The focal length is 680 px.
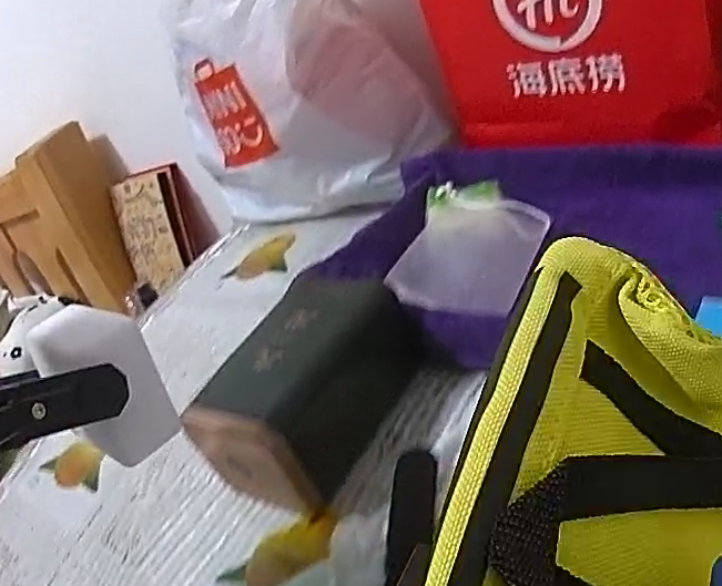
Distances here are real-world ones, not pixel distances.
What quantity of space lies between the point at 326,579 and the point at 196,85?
48.2cm

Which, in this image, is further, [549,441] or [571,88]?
[571,88]

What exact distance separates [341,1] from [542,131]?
0.695 ft

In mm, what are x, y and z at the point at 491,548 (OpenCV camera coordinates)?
(18, 38, 95)

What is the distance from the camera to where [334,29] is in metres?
0.547

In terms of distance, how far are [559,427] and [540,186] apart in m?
0.430

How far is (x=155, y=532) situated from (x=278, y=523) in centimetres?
9.3

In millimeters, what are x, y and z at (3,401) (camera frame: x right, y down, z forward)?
(-117, 28, 196)

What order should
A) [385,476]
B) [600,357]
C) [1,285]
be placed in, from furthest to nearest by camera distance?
1. [1,285]
2. [385,476]
3. [600,357]

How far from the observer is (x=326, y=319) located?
0.376 metres

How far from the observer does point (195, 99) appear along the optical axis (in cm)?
63.4

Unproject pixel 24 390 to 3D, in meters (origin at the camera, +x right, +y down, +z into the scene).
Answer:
(-0.114, 0.026, 0.207)

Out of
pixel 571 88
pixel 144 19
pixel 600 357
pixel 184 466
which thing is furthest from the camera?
pixel 144 19

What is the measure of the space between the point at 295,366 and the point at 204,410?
0.056 metres

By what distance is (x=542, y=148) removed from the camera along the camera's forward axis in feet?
1.695

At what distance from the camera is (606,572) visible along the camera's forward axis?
4.27 inches

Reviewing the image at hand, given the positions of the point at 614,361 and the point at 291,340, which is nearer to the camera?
the point at 614,361

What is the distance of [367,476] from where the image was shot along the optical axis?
0.358 m

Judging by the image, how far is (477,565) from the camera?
92 mm

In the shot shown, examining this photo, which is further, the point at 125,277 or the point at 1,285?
the point at 1,285

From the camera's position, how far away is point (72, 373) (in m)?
0.226

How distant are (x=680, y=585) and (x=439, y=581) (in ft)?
0.179

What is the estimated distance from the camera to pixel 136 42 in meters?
0.915
